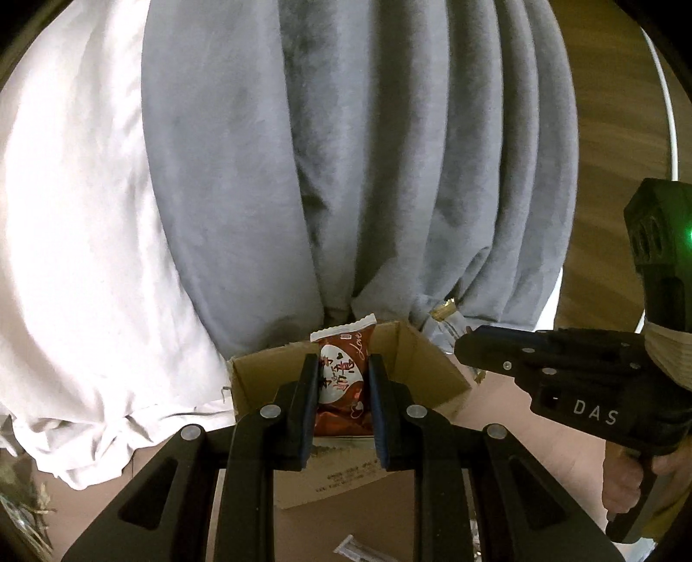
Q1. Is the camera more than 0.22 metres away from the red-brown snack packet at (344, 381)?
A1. No.

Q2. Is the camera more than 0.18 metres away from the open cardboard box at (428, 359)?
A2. Yes.

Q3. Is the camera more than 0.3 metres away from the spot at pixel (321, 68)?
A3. No.

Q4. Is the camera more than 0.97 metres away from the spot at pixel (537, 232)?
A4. No.

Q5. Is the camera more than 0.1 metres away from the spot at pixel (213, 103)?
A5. Yes.

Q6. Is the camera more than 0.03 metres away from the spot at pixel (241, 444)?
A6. Yes.

